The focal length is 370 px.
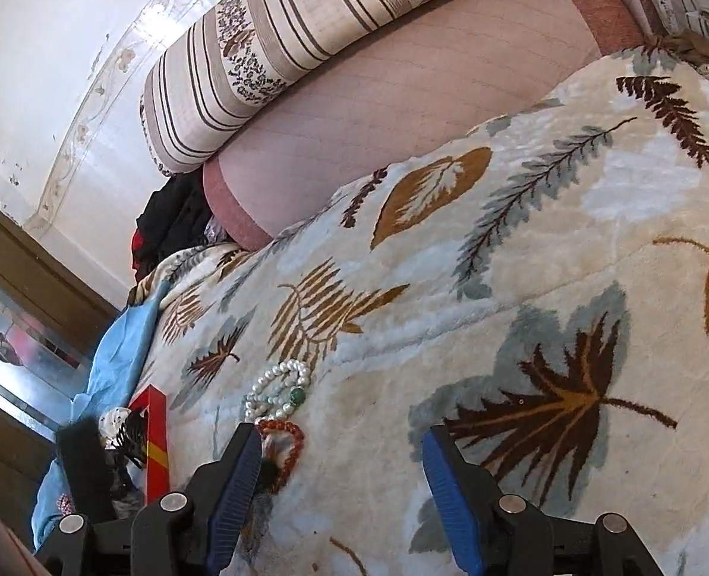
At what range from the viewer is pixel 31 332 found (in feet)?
2.981

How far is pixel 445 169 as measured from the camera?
0.388 m

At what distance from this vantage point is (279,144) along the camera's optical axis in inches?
21.23

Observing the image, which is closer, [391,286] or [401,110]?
[391,286]

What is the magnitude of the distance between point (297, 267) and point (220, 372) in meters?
0.157

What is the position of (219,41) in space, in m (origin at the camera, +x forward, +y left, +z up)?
(0.467, 0.210, 0.412)

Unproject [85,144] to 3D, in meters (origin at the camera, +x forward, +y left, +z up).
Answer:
(0.830, 0.801, 0.472)

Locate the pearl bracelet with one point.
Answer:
[279,384]

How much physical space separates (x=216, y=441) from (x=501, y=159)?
0.394 metres

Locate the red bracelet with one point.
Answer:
(292,439)

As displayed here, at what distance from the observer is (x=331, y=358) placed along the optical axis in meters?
0.282

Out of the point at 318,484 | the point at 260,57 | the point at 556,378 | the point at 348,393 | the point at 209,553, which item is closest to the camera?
the point at 209,553

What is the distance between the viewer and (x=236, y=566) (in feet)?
0.639

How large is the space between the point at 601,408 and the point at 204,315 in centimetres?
54.3

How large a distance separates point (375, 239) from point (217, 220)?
0.436 metres

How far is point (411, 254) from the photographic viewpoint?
31.7 cm

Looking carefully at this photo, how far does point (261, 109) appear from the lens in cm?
51.6

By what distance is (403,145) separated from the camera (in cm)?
49.4

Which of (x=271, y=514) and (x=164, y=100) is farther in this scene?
(x=164, y=100)

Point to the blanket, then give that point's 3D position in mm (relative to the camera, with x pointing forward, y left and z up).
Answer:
(555,295), at (200, -124, -1)
